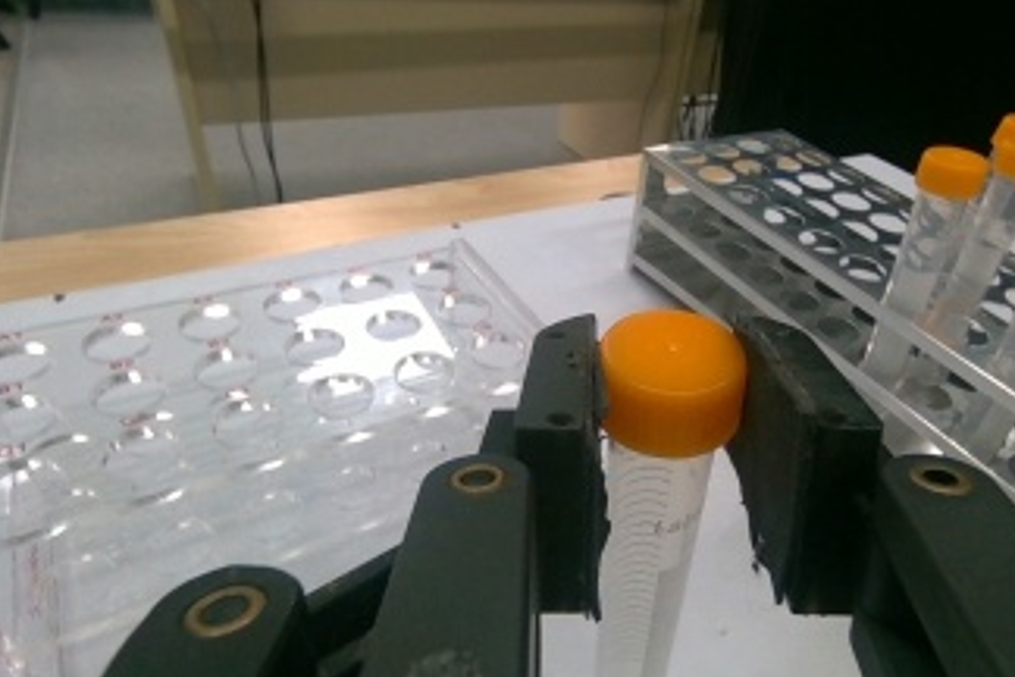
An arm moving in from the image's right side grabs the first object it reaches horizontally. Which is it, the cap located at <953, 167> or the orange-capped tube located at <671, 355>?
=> the cap
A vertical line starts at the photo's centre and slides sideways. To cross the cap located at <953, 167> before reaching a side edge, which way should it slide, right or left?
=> right
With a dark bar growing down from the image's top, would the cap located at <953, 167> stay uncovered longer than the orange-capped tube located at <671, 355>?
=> no
